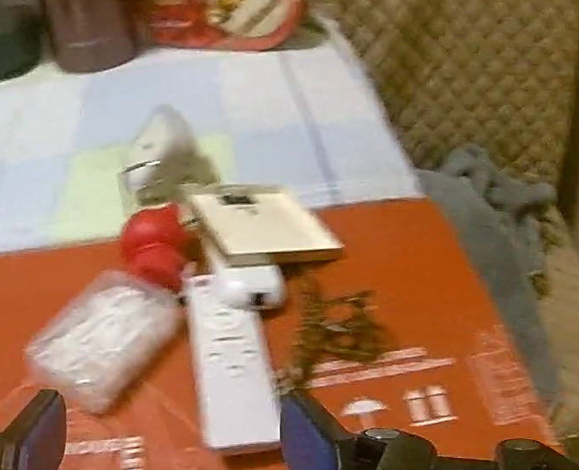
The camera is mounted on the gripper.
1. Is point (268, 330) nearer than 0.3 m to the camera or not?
no
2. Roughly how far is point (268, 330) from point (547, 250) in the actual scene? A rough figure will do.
0.66 m
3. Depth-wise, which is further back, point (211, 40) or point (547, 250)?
point (547, 250)
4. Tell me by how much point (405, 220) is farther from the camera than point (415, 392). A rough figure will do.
0.12 m
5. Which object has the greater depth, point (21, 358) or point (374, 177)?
point (374, 177)
